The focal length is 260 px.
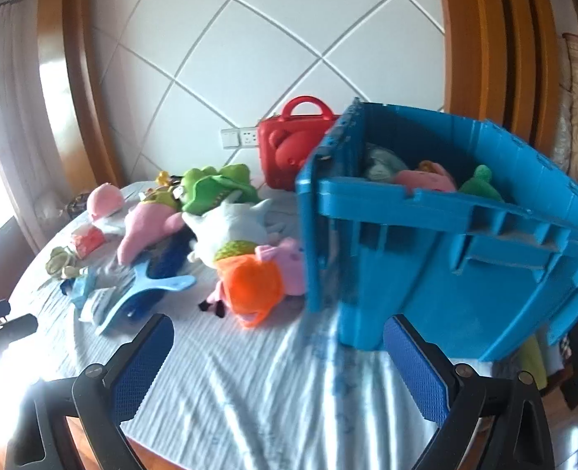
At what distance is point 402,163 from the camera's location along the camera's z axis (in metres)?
0.530

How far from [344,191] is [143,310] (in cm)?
45.9

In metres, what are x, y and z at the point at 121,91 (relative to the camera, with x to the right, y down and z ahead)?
(-0.793, -0.700, 0.886)

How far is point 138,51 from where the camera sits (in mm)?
764

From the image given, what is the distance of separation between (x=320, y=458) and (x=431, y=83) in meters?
1.054

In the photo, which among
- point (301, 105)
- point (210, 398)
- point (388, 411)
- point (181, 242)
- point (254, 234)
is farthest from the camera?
point (301, 105)

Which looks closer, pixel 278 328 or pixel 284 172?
pixel 278 328

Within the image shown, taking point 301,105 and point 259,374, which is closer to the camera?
point 259,374

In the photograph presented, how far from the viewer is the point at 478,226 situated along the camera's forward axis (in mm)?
171

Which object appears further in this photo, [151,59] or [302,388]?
[151,59]

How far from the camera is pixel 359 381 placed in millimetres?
331

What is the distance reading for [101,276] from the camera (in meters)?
0.546

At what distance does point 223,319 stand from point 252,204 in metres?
0.351

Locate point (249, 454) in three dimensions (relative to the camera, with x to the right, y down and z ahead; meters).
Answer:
(-0.050, 0.296, 0.247)

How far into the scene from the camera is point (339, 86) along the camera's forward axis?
0.782m

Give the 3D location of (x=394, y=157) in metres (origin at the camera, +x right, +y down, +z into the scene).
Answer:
(0.245, -0.179, 0.537)

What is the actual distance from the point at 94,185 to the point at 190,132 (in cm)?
64.2

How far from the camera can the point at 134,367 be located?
0.068 m

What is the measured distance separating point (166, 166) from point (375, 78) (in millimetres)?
993

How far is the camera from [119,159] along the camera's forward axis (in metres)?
1.092

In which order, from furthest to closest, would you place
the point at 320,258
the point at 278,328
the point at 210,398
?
the point at 278,328 → the point at 210,398 → the point at 320,258

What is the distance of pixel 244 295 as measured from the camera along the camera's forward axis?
40.1cm

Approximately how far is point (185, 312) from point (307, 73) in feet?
2.741
